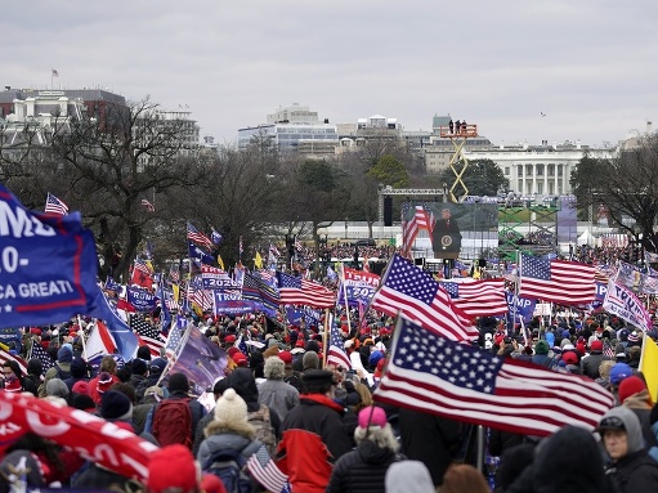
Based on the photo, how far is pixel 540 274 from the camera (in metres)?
29.4

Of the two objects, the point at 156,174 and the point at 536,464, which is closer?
the point at 536,464

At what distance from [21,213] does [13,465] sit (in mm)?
2111

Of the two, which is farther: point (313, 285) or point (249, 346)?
point (313, 285)

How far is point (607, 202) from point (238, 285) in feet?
171

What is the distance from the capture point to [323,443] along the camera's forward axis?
10264mm

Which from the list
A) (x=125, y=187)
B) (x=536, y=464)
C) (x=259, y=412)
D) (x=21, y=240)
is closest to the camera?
(x=536, y=464)

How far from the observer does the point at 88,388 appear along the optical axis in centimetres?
1333

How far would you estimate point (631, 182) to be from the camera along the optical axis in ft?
250

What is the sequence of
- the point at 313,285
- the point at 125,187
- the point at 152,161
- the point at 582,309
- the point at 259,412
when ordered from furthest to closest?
1. the point at 152,161
2. the point at 125,187
3. the point at 582,309
4. the point at 313,285
5. the point at 259,412

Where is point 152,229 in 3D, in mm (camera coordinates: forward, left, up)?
(73738, 8439, 804)

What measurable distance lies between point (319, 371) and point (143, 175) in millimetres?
46624

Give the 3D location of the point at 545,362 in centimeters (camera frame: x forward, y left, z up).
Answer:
(1427, -202, -108)

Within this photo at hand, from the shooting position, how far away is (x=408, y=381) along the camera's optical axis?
7732mm

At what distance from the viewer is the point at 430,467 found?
9373mm

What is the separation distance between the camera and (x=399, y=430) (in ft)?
31.5

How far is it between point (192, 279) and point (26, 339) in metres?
8.39

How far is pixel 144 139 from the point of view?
224 ft

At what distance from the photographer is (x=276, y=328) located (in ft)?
105

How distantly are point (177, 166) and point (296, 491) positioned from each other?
5852 cm

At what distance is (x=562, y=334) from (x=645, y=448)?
1728 cm

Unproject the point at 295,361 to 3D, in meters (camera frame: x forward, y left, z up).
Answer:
(16.01, 0.35, -1.19)

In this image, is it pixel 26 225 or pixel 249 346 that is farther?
pixel 249 346
